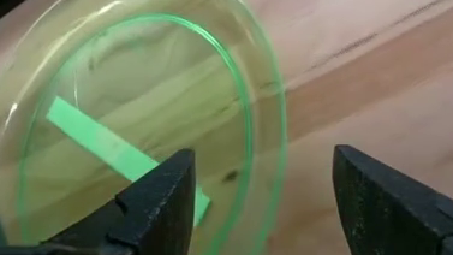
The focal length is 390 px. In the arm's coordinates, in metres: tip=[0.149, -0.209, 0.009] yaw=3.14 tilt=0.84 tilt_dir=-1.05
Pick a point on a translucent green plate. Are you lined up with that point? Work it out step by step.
Translucent green plate: pixel (139, 78)
Spot straight below the gripper: (297, 174)
Error right in the picture ≈ -0.068 m
Error up in the picture ≈ 0.046 m
Picture right, in the arm's axes = (cos(yaw), sin(yaw)) = (cos(3.14), sin(3.14)) = (-1.000, 0.002)
Picture up, in the arm's axes = (-sin(yaw), cos(yaw)) = (-0.002, -1.000)
Move = error right × picture right + error up × picture up = -0.068 × (-1.000, 0.002) + 0.046 × (-0.002, -1.000) = (0.068, -0.046) m
Goal = tip + move = (0.149, -0.209) + (0.068, -0.046) = (0.217, -0.255) m
Length of the move = √(0.068² + (-0.046)²) = 0.082 m
Lined up (within 0.02 m)? 0.082 ≥ 0.02, so no
